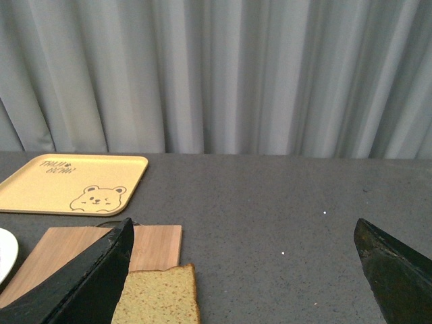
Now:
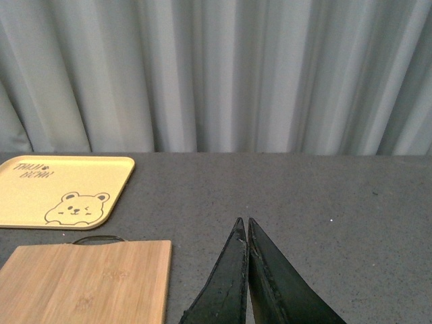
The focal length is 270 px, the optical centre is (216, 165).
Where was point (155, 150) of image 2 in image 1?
[166, 152]
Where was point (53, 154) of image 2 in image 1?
[74, 153]
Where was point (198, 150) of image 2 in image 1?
[205, 152]
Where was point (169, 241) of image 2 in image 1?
[179, 226]
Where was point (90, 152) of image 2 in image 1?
[107, 152]
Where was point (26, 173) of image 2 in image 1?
[51, 169]
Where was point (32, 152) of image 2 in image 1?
[54, 151]
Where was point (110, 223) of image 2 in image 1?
[127, 212]
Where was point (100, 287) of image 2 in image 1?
hidden
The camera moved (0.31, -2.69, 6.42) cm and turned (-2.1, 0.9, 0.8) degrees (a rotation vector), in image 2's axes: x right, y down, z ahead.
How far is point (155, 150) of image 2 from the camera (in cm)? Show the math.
Same point in image 1: (166, 152)
Lens distortion: small
With the camera's turn undone = (166, 152) rotated by (2.1, -0.9, -0.8) degrees = (161, 143)
Disparity in y = 143 − 150 = -7 px, too small to triangulate
Depth by eye ≈ 72.3 cm
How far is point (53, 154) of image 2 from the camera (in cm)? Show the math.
Same point in image 1: (74, 153)
Lens distortion: small
With the camera's turn undone = (74, 153) rotated by (2.1, -0.9, -0.8) degrees = (68, 145)
Disparity in x = 68 − 53 = 15 px
Pixels from centre = 68 − 216 = -148 px
Depth = (focal length × move right − pixels from centre × move ahead) / disparity = (270 × 0.31 − (-148) × 6.42) / 15 = (83.7 − (-950.16)) / 15 = 1033.86 / 15 = 68.9 cm
